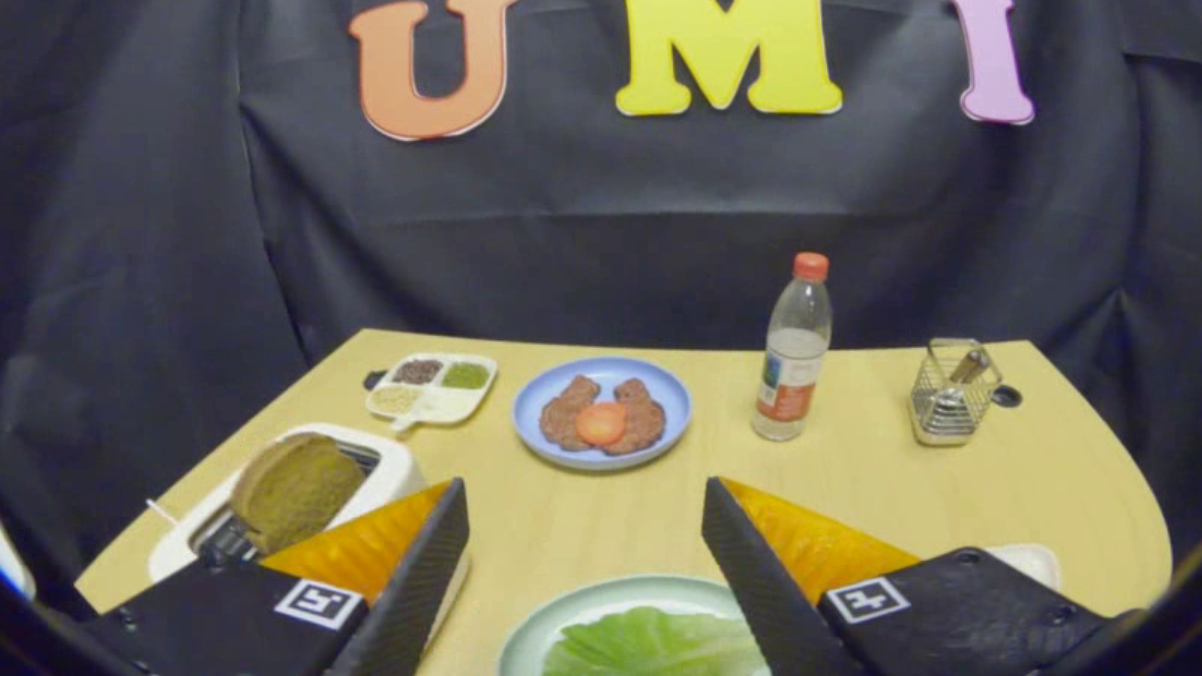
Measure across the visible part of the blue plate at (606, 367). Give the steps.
Physical size ≈ 20.5 cm
Edge pixels: (513, 414), (690, 414)
Size in pixels = 690 − 513 = 177 px
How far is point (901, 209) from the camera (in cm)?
67.7
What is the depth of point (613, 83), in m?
0.71
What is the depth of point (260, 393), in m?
0.81
